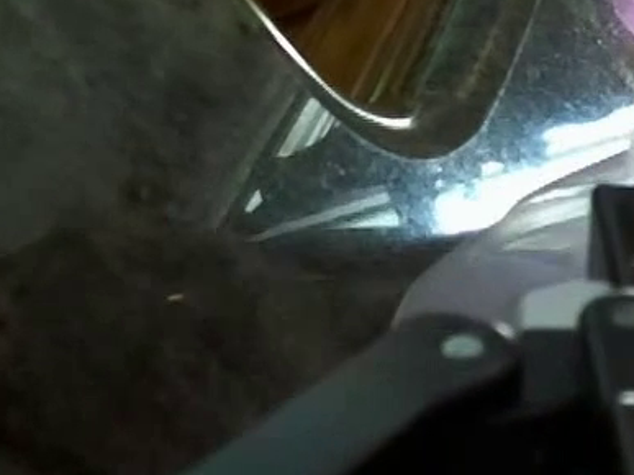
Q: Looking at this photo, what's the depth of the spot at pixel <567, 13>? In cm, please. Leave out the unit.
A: 38.0
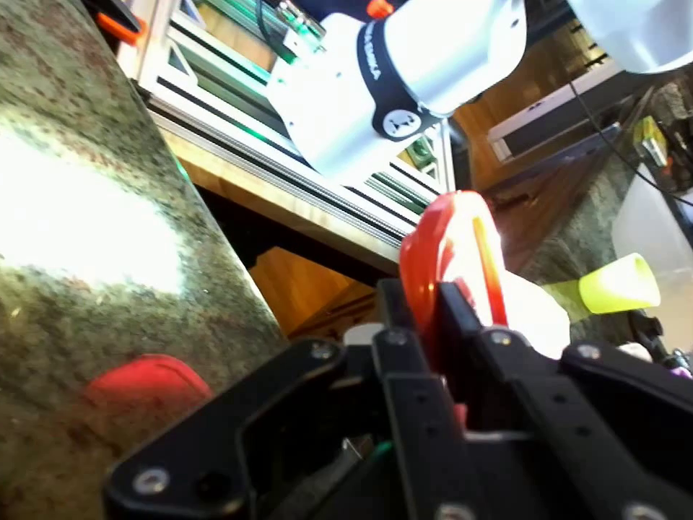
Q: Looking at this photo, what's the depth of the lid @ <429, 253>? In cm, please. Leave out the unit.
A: 17.0
